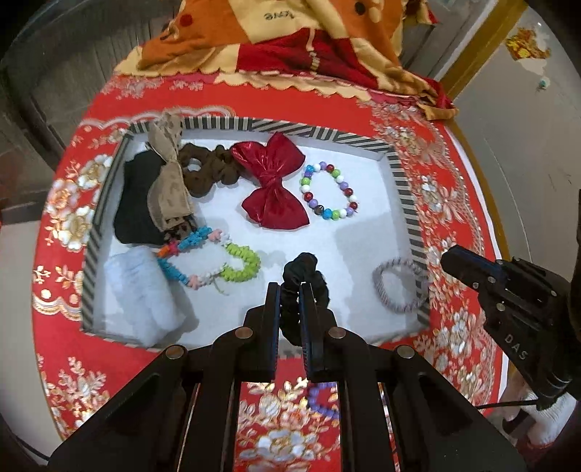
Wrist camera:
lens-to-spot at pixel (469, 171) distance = 35.2 centimetres
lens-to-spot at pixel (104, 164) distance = 20.3 centimetres
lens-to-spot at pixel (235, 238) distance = 20.8 centimetres
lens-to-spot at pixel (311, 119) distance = 28.9 centimetres
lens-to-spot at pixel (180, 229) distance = 18.9 centimetres
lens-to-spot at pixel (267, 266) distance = 20.6 centimetres
